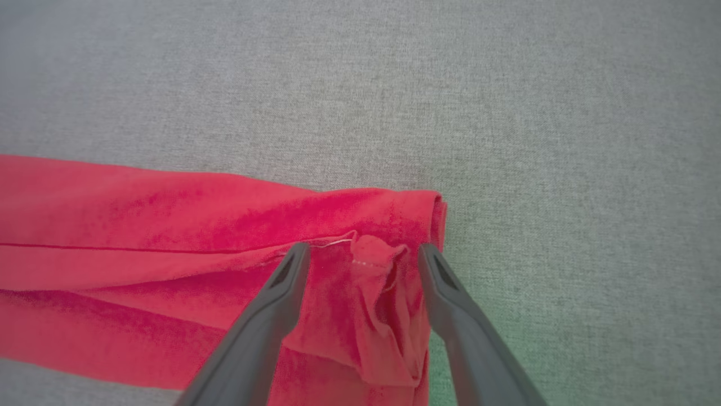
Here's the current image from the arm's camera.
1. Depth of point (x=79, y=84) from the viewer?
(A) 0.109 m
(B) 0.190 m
(B) 0.190 m
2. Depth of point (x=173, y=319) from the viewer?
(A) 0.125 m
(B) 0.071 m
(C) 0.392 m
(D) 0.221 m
(A) 0.125 m
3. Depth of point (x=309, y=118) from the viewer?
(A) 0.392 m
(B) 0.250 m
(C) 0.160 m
(C) 0.160 m
